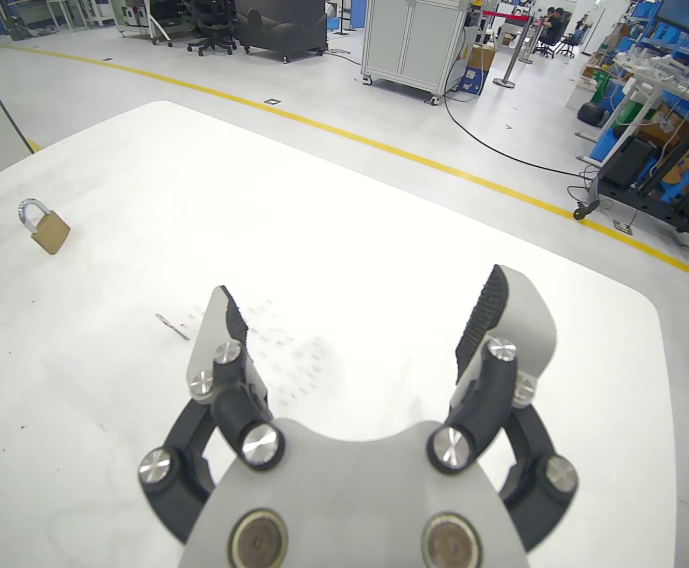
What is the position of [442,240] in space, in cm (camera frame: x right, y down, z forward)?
(12.3, -4.1, 34.6)

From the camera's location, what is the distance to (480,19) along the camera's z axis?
2525mm

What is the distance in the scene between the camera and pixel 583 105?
10.148ft

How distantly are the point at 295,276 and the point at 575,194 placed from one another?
2.38m

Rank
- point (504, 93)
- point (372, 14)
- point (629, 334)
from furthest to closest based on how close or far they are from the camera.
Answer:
1. point (504, 93)
2. point (372, 14)
3. point (629, 334)

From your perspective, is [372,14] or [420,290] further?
[372,14]

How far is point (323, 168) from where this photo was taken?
435 millimetres

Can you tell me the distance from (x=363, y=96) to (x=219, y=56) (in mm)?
2229

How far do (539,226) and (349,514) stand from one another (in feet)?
6.36

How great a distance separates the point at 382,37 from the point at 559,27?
205.35 inches

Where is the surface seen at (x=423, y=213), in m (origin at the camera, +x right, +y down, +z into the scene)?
(0.107, -0.083, 0.378)

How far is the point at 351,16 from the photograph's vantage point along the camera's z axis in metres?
4.78

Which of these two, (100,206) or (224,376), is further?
(100,206)

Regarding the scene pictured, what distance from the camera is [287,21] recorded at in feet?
9.45

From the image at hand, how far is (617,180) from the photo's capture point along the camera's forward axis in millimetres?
1595

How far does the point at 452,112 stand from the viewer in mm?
2650

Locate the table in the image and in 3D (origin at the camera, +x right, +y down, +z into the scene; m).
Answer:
(323, 214), at (-0.038, -0.078, 0.361)

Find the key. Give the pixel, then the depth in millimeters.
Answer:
(173, 327), 242 millimeters

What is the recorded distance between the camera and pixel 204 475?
6.8 centimetres

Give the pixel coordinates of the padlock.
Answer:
(48, 228)
